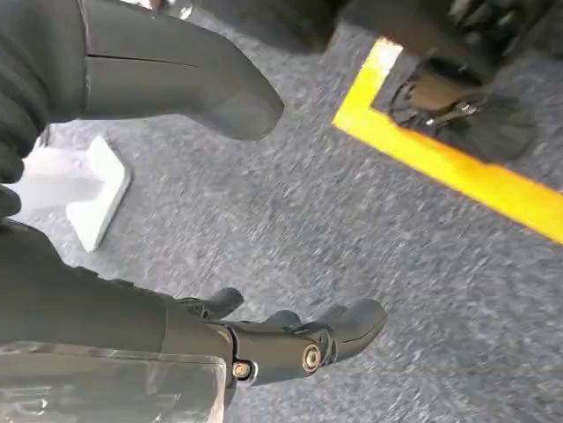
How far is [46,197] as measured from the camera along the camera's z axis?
1.116 meters

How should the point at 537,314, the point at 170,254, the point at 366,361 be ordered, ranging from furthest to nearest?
the point at 170,254
the point at 366,361
the point at 537,314

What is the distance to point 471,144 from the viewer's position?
60.7 centimetres

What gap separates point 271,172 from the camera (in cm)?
87.0

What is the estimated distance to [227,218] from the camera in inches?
36.90

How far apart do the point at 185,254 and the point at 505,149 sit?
30.24 inches

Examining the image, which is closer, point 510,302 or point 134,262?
point 510,302

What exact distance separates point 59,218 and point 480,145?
4.800 ft

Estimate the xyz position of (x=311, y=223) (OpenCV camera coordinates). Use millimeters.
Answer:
(63, 25, 789)

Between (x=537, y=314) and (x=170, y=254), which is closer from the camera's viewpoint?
(x=537, y=314)

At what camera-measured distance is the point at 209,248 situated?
0.961 m

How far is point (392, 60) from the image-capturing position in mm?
724

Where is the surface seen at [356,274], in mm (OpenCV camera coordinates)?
(142, 119, 716)

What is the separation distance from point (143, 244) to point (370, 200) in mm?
717

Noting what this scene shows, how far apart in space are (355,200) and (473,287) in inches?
10.03

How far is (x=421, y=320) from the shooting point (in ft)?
2.083

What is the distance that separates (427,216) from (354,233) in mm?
141

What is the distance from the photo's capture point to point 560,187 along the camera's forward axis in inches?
21.32

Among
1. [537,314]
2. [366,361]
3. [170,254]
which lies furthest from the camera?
[170,254]

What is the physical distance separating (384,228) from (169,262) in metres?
0.620

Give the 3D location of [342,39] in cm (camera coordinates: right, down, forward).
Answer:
(12.9, -36.2, 80.1)

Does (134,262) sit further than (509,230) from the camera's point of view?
Yes

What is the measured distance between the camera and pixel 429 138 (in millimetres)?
660
